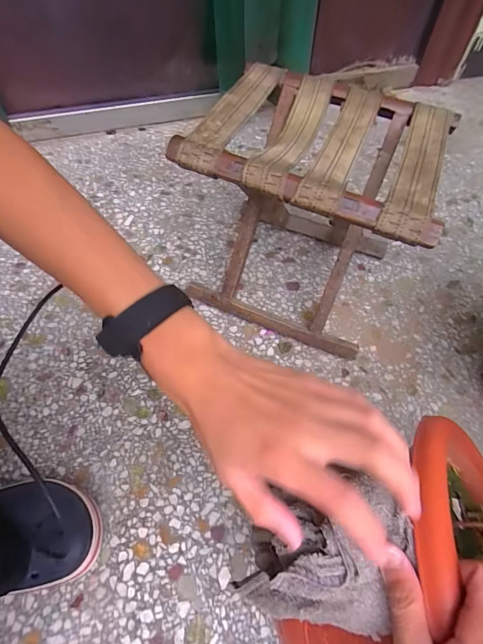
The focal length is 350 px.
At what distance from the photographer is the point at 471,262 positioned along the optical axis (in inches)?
26.95

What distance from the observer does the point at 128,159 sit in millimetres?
853

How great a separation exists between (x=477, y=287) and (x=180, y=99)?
832 millimetres

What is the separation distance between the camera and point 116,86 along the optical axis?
1.363 m

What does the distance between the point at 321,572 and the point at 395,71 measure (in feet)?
3.920

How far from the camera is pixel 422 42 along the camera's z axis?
38.01 inches

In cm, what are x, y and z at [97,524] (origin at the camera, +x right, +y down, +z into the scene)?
(-17.0, 24.0, 41.1)

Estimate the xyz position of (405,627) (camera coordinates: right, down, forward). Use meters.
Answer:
(0.091, 0.170, 0.194)

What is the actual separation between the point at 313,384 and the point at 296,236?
0.518m

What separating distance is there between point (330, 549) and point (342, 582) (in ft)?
0.060

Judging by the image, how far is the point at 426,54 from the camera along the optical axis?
944mm

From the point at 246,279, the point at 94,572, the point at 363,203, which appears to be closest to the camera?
the point at 363,203

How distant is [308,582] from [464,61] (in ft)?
4.390

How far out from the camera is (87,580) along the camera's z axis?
1.366 feet

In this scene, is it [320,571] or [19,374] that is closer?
[320,571]

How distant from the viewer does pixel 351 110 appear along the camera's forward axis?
18.54 inches

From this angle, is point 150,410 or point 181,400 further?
point 150,410

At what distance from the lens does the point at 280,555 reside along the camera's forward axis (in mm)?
257

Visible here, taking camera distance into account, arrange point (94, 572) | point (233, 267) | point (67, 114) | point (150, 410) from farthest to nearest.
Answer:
point (67, 114)
point (233, 267)
point (150, 410)
point (94, 572)

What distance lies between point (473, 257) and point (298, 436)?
668 mm

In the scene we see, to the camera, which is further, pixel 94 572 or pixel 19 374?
pixel 19 374

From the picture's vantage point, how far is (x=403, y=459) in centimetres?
21.0

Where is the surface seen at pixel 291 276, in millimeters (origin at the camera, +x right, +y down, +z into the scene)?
(96, -87, 664)
